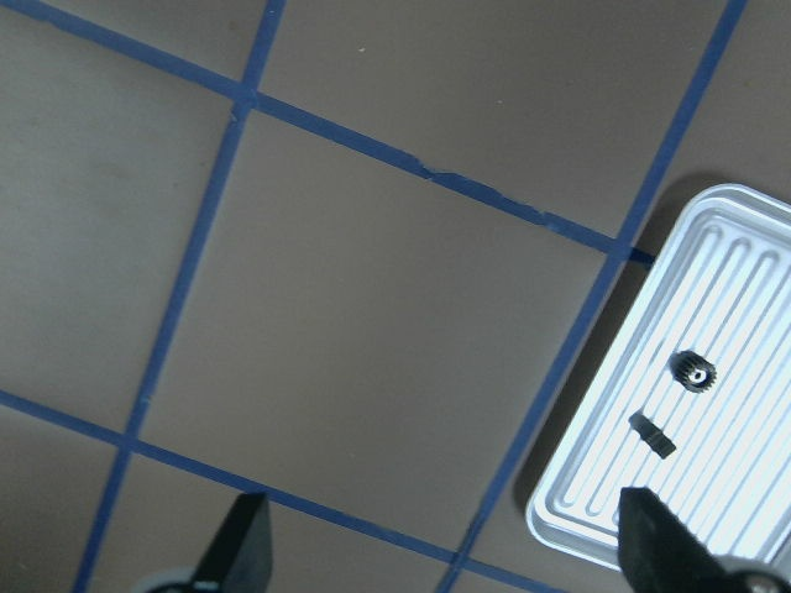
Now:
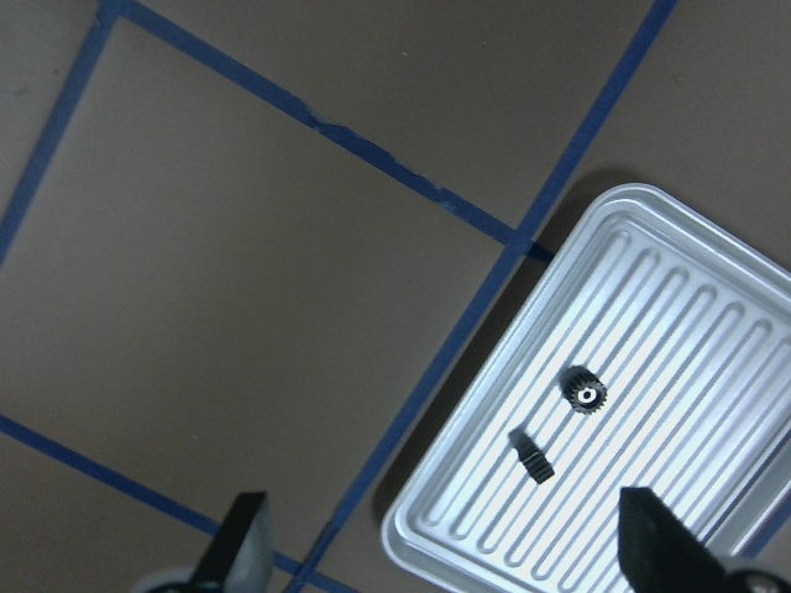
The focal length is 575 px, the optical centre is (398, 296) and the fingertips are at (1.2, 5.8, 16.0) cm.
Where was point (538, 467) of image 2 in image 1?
[661, 445]
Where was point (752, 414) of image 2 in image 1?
out of view
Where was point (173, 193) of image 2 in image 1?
[309, 248]
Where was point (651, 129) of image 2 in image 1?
[730, 132]
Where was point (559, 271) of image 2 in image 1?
[660, 269]
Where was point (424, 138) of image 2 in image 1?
[525, 172]
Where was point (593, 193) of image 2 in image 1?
[684, 197]
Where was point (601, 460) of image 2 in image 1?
[715, 431]
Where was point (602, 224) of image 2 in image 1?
[694, 223]
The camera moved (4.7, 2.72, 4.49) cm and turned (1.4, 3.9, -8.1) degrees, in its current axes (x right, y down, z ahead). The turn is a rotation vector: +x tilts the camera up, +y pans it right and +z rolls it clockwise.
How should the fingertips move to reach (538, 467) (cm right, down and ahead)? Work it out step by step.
Same point in image 1: (661, 445)
Lens distortion: small
With the camera's turn undone = (661, 445) rotated by (-1.4, -3.9, 8.1) degrees = (593, 488)
Disparity in x = 593 - 538 = 55 px
Pixels from centre = 593 - 398 = 195 px
Depth = (focal length · move right - pixels from centre · move ahead) / disparity = (575 · 4.7 - 195 · 4.49) / 55 = (2702.5 - 875.55) / 55 = 1826.95 / 55 = 33.2 cm
Right of the camera = (x - centre x) · depth / focal length = (538 - 398) · 33.2 / 575 = 8.1 cm
Down from the camera = (y - centre y) · depth / focal length = (467 - 296) · 33.2 / 575 = 9.9 cm
From the fingertips = (right, down, depth) - fingertips = (8.1, 9.9, 33.2) - (1.2, 5.8, 16.0) = (6.9, 4.1, 17.2) cm
Would closing now pinch that exact spot? no
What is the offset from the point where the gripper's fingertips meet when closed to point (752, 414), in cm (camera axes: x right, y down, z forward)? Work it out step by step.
Same point in image 1: out of view, so can't triangulate
Depth by eye ≈ 33.8 cm
Right of the camera = (x - centre x) · depth / focal length = (752 - 398) · 33.8 / 575 = 20.8 cm
Down from the camera = (y - centre y) · depth / focal length = (414 - 296) · 33.8 / 575 = 6.9 cm
From the fingertips = (right, down, depth) - fingertips = (20.8, 6.9, 33.8) - (1.2, 5.8, 16.0) = (19.6, 1.1, 17.8) cm
Would closing now pinch that exact spot? no
